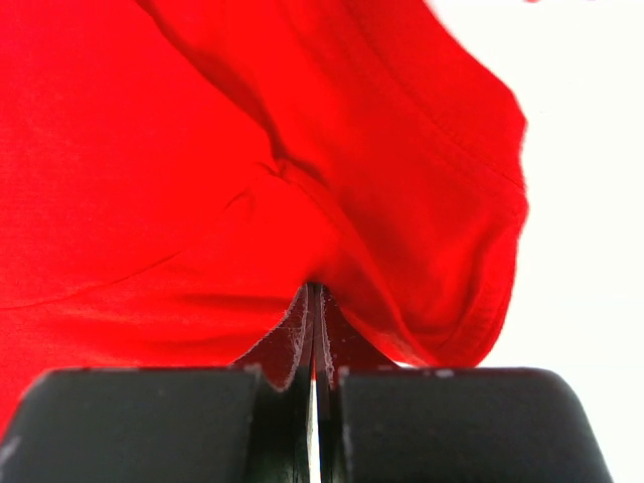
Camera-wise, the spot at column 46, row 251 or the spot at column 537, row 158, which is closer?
The spot at column 537, row 158.

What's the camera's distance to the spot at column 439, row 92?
12.5 centimetres.

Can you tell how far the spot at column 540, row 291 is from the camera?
14.0 centimetres.

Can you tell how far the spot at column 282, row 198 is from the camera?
14.4 centimetres.

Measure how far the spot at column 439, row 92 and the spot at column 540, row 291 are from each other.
7.9 centimetres.

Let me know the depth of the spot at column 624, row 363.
14.3 centimetres.

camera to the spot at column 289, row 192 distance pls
14.4 centimetres.

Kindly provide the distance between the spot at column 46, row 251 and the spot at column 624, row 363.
22.6 centimetres.

